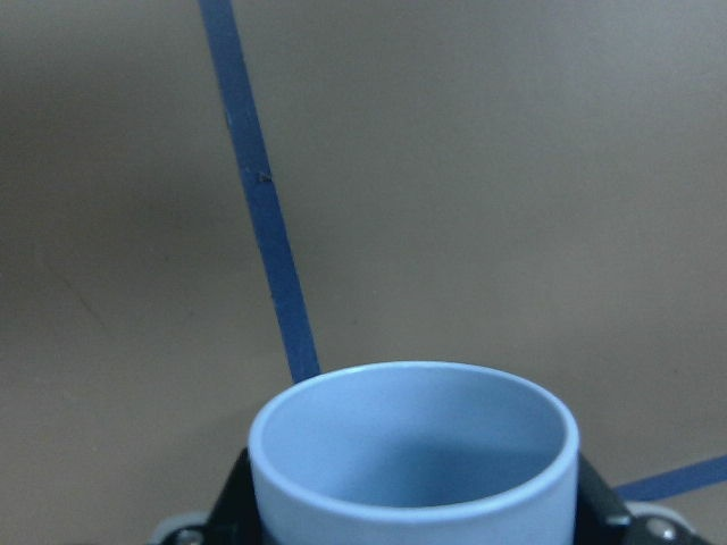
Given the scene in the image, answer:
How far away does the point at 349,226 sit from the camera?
0.18m

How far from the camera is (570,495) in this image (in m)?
0.12

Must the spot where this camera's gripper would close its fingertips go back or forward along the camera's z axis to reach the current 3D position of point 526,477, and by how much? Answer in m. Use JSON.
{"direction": "back", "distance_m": 0.020}

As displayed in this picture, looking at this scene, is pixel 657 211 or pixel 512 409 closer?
pixel 512 409

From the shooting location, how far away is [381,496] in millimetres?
154

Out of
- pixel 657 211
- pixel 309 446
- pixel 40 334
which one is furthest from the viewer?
pixel 657 211

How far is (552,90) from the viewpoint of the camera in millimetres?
183

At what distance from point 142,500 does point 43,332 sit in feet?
0.21

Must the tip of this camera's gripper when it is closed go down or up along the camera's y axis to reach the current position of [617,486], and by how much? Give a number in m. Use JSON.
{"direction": "down", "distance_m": 0.020}

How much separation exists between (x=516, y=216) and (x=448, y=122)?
0.04m

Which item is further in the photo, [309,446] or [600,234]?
[600,234]

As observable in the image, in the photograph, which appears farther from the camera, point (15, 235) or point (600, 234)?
point (600, 234)

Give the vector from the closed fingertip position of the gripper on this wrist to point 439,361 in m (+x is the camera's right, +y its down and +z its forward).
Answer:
(0.013, -0.028, 0.022)

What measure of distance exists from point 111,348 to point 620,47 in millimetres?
202

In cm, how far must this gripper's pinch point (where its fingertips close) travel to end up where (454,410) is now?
2.2

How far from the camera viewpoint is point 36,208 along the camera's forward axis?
0.545ft

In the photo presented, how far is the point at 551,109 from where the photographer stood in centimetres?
18.3

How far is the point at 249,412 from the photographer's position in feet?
0.58

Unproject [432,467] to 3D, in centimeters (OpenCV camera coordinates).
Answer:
(2.0, 5.7, 15.5)

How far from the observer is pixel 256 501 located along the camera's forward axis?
0.397 ft

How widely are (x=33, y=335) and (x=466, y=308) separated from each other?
14.2 centimetres

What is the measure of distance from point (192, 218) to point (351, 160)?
0.06m

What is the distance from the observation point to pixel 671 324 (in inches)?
7.56

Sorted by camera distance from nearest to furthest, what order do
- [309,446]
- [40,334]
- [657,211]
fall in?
[309,446], [40,334], [657,211]

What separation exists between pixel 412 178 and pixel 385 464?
0.303ft

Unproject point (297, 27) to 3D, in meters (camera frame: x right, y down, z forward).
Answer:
(-0.022, -0.081, 0.173)

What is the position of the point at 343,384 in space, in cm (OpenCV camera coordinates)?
(-0.7, 3.5, 16.9)
